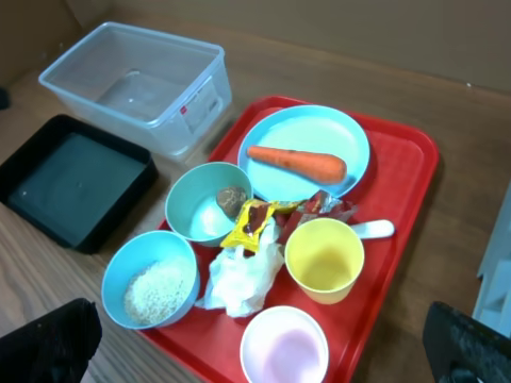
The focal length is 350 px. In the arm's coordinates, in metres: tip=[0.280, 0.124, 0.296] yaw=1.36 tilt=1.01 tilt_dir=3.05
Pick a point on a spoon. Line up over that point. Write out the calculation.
Spoon: at (374, 229)
Where the gripper would land: below the image
Error right in the image ~ 0.086 m
Error up in the image ~ 0.167 m
Image right, in the arm's axes = (cos(yaw), sin(yaw)) = (cos(1.36), sin(1.36)) = (0.209, 0.978)
Image up, in the arm's axes = (-sin(yaw), cos(yaw)) = (-0.978, 0.209)
Move = error right * image right + error up * image up = 0.086 * (0.209, 0.978) + 0.167 * (-0.978, 0.209) = (-0.145, 0.119) m
New position = tip + move = (0.280, 0.124) + (-0.145, 0.119) = (0.135, 0.243) m
Distance to move = sqrt((-0.145)**2 + 0.119**2) = 0.188 m
Already lined up (within 0.02 m)? 0.188 >= 0.02, so no
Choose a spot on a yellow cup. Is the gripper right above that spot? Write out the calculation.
Yellow cup: at (324, 246)
Where the gripper would land: below the image
Error right in the image ~ 0.024 m
Error up in the image ~ 0.134 m
Image right, in the arm's axes = (cos(yaw), sin(yaw)) = (cos(1.36), sin(1.36)) = (0.209, 0.978)
Image up, in the arm's axes = (-sin(yaw), cos(yaw)) = (-0.978, 0.209)
Move = error right * image right + error up * image up = 0.024 * (0.209, 0.978) + 0.134 * (-0.978, 0.209) = (-0.126, 0.051) m
New position = tip + move = (0.280, 0.124) + (-0.126, 0.051) = (0.154, 0.175) m
Distance to move = sqrt((-0.126)**2 + 0.051**2) = 0.136 m
Lined up (within 0.02 m)? 0.136 >= 0.02, so no
